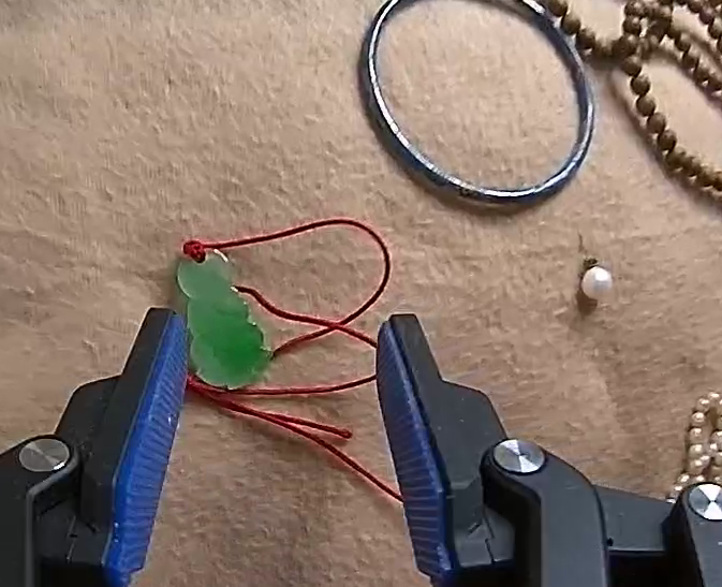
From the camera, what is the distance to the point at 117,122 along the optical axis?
142 millimetres

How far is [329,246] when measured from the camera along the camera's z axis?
0.15 meters

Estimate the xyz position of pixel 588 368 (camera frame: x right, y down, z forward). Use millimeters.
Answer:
(61, 22, 171)

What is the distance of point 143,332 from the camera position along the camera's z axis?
0.11 metres

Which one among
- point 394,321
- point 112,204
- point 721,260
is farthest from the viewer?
point 721,260

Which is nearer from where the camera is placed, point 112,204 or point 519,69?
point 112,204

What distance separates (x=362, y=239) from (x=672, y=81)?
126 millimetres

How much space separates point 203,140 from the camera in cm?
14.8

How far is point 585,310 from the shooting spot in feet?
0.57

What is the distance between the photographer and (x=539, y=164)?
0.571 feet

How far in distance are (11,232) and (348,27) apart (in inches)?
3.92

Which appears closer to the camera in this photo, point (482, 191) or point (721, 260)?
point (482, 191)

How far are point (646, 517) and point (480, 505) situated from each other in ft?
0.08

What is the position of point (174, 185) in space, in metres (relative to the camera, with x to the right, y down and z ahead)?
(-0.042, -0.024, 0.145)

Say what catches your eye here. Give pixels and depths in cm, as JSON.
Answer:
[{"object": "green gourd pendant", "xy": [222, 321], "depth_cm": 14.2}]

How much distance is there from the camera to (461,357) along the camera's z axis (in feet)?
0.53

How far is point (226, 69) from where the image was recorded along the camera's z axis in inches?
5.97

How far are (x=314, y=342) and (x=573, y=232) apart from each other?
77 mm
